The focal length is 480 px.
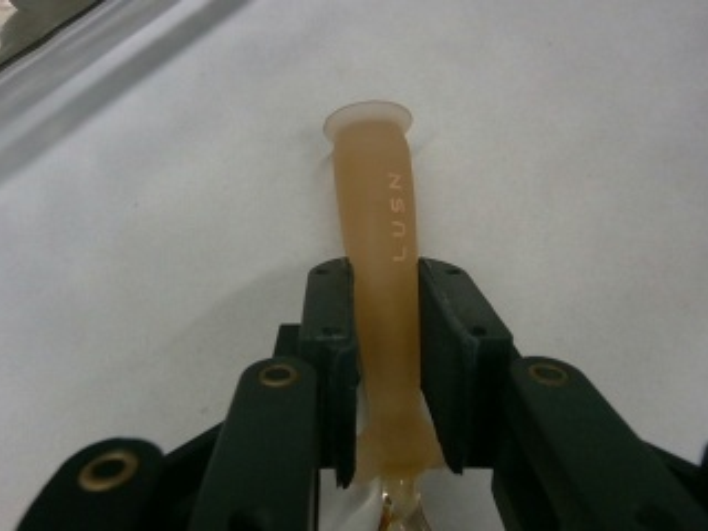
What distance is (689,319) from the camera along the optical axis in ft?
0.383

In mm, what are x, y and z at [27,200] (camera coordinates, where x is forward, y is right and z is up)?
(115, -80, 16)

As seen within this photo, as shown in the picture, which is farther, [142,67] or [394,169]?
[142,67]

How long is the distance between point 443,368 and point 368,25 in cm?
10.0

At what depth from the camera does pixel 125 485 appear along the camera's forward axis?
0.175 feet

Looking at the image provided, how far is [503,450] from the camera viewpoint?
7.3 cm

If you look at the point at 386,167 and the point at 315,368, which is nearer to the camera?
the point at 315,368

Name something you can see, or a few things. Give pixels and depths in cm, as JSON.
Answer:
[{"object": "amber spoon", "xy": [379, 255], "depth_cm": 9.0}]

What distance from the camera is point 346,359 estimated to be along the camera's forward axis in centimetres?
7.0

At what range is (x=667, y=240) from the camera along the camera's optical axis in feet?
0.399

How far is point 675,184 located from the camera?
126 mm

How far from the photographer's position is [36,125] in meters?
0.120

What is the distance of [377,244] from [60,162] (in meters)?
0.085

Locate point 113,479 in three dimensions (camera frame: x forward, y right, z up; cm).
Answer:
(5.4, -2.8, -2.5)

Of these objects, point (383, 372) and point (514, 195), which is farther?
point (514, 195)

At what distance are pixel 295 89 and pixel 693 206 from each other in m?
0.108

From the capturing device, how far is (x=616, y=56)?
13.5cm

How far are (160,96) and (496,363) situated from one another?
0.348 feet
